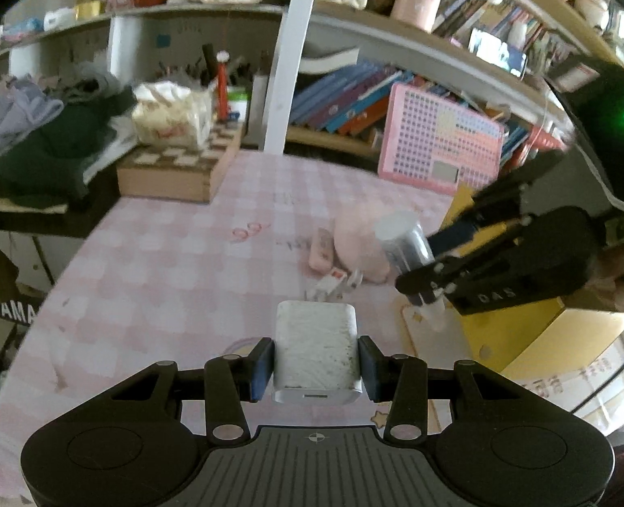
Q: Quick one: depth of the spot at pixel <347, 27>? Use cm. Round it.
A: 55 centimetres.
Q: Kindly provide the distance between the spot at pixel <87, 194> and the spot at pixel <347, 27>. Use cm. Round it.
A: 62 centimetres.
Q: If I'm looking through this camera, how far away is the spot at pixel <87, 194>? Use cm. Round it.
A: 33 centimetres.
